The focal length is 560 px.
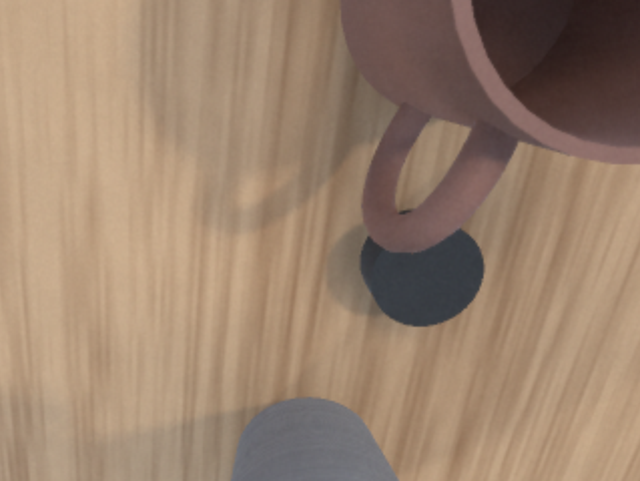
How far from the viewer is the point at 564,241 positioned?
23.5 cm

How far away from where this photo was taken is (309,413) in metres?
0.225

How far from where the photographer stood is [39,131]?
19.2 centimetres

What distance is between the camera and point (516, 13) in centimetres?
20.3

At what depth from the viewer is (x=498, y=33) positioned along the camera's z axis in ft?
0.670

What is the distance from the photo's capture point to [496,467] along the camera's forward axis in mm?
265

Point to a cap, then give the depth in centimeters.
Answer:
[424,279], 20.8 centimeters

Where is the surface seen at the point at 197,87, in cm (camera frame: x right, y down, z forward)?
(-4.5, -5.3, 19.7)

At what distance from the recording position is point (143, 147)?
0.200 metres

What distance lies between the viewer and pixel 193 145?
20.3 cm
